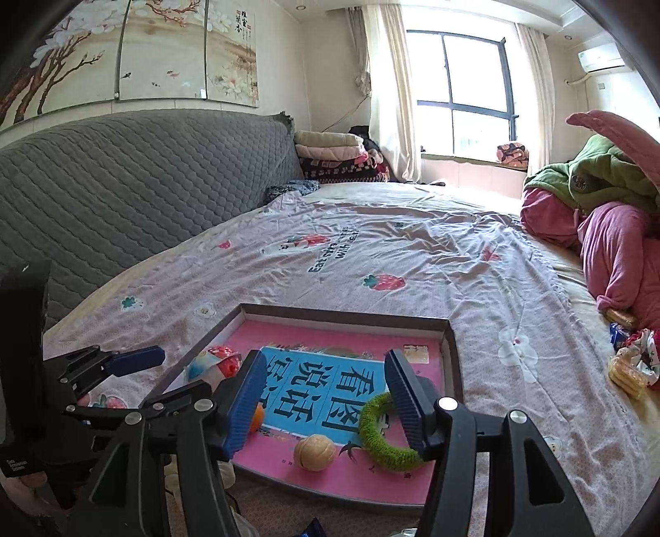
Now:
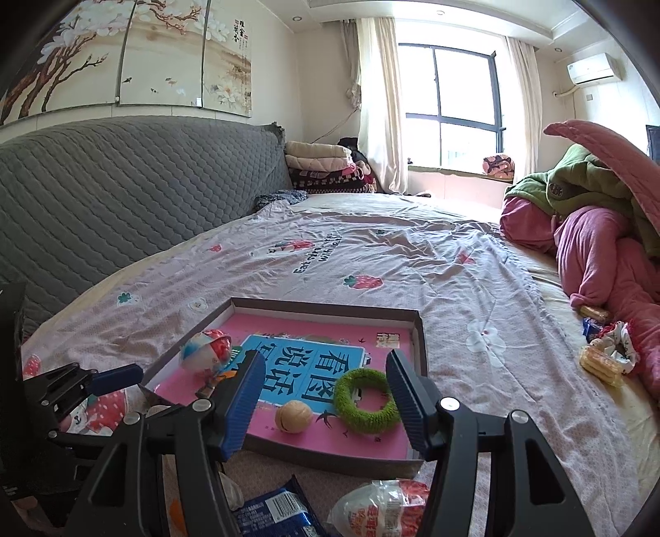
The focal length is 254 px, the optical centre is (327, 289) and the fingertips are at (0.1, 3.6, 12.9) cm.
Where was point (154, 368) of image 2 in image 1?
[159, 386]
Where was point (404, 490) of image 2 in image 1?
out of view
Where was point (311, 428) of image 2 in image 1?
[334, 465]
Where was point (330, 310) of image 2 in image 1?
[350, 318]
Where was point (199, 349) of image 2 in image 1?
[206, 370]
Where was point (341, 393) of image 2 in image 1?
[367, 424]
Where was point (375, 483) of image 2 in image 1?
[404, 532]
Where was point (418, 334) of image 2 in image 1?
[450, 347]
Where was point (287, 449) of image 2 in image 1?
[308, 493]
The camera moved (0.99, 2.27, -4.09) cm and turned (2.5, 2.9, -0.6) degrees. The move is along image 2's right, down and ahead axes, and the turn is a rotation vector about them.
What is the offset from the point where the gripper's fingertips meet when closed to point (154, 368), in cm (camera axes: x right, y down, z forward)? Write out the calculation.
In image 1: (159, 386)
Lens distortion: too large to triangulate
Depth ≈ 24.6 cm
Right of the camera ≈ -21.2 cm
Down from the camera ≈ 9.7 cm
From the fingertips = (right, down, depth) - fingertips = (-21.2, 9.7, 24.6) - (0.1, 3.6, 12.9) = (-21.3, 6.1, 11.7) cm
Between the fingers? no
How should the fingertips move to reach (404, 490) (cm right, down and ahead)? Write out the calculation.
In image 1: out of view, so can't triangulate
Depth ≈ 11.6 cm
Right of the camera ≈ 4.8 cm
Down from the camera ≈ 12.6 cm
From the fingertips = (right, down, depth) - fingertips = (4.8, 12.6, 11.6) - (0.1, 3.6, 12.9) = (4.7, 9.0, -1.3) cm
Between the fingers? no
